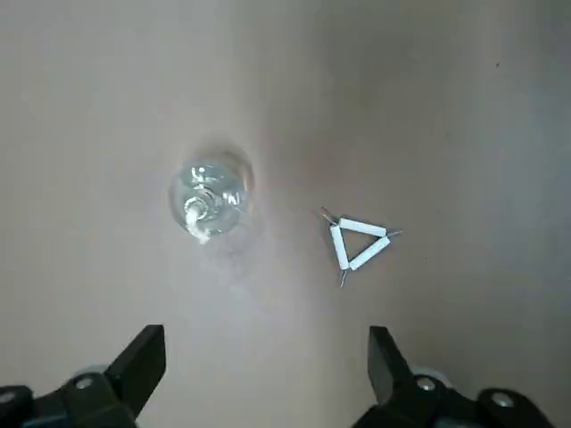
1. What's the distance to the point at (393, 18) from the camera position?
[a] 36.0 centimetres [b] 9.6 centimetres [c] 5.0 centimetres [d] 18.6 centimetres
[a]
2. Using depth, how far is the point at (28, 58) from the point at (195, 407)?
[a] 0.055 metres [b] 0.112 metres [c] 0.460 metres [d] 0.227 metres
[c]
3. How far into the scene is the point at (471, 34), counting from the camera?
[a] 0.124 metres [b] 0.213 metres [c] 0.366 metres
[c]
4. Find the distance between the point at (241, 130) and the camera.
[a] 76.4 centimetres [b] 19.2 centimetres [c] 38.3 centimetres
[c]
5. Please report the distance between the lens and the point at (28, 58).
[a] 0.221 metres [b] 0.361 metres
[b]
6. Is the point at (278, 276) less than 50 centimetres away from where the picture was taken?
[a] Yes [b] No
[a]
